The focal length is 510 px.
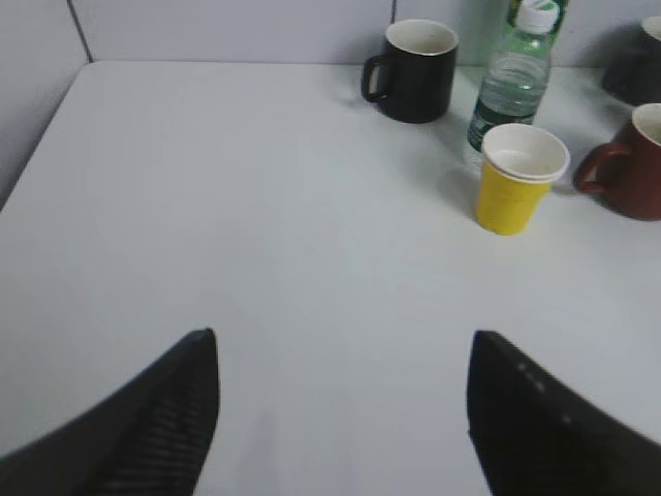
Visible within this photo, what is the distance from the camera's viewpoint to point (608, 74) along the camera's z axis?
2.058 ft

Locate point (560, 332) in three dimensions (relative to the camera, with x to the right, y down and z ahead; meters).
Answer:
(0.183, 0.081, 0.407)

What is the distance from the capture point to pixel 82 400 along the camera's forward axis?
355mm

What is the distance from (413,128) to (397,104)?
0.110 ft

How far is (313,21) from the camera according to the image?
2.110 feet

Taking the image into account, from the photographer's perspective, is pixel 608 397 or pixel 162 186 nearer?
pixel 608 397

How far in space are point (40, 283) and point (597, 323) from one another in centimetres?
45.4

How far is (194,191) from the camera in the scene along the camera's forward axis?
1.649 ft

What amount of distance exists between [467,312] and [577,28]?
46.4 cm

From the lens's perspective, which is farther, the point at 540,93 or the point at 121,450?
the point at 540,93

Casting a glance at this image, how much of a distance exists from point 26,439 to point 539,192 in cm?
42.4

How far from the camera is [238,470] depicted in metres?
0.33

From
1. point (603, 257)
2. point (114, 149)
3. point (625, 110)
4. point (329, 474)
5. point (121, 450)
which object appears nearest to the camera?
point (121, 450)

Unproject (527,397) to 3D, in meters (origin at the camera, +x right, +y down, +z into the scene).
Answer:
(0.035, 0.029, 0.090)

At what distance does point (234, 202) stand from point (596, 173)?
1.177 ft

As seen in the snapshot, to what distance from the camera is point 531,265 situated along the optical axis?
1.495 ft

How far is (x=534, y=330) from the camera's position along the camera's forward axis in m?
0.41

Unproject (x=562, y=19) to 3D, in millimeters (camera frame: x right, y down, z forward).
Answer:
(262, -239, 579)

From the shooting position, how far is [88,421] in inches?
3.02

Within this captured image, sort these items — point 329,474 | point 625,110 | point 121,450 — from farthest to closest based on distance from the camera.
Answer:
point 625,110 → point 329,474 → point 121,450

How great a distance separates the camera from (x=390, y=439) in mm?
343

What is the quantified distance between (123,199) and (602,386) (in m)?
0.44

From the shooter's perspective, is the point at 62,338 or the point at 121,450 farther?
the point at 62,338
